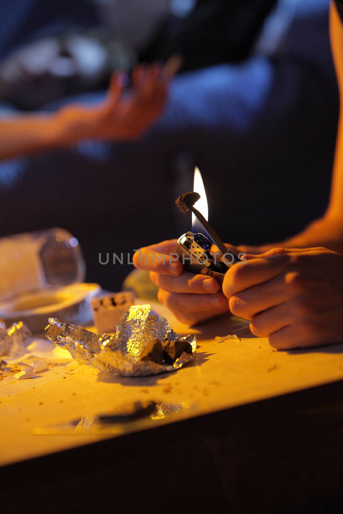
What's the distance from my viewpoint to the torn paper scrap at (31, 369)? 671 mm
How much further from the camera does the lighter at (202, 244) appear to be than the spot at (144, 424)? 120 mm
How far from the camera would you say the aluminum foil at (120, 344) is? 653 mm
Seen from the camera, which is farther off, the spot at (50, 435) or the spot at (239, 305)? the spot at (239, 305)
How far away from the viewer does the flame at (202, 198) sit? 678 mm
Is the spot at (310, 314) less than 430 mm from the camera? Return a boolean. false
